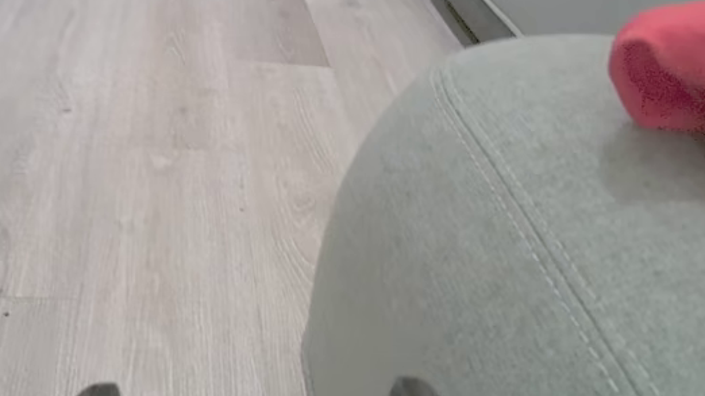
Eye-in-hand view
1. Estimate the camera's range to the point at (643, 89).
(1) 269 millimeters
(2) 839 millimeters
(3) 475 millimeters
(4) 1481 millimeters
1
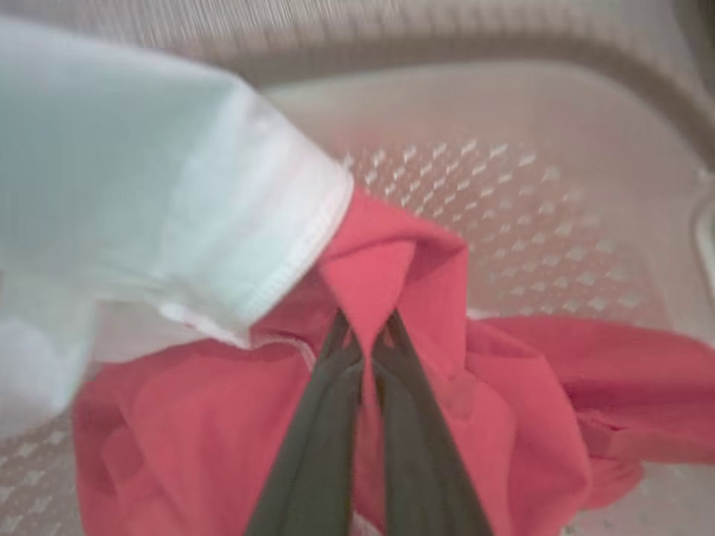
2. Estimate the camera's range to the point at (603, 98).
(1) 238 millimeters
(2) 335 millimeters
2
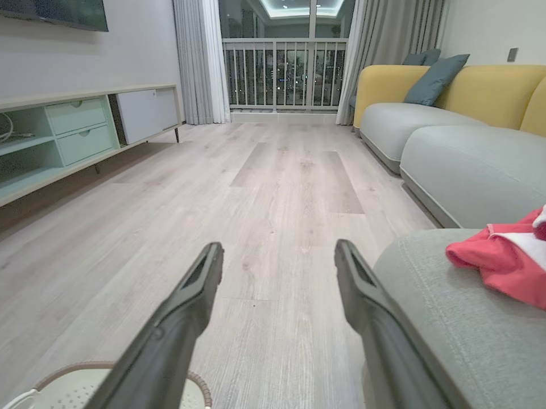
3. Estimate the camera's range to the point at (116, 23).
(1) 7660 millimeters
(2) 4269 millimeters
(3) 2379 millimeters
3
